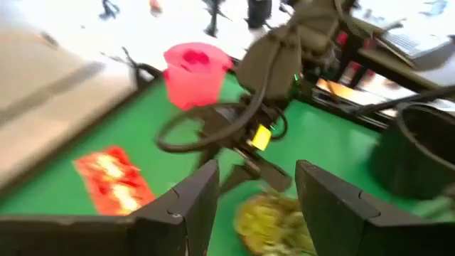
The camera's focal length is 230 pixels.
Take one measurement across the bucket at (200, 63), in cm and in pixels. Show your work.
Real size ≈ 13.0 cm
Edge pixels: (164, 76), (224, 76)
Apparent size = 224 - 164 = 60 px
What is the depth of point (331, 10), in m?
0.295
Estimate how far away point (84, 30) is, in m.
2.306
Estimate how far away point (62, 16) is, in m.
2.408
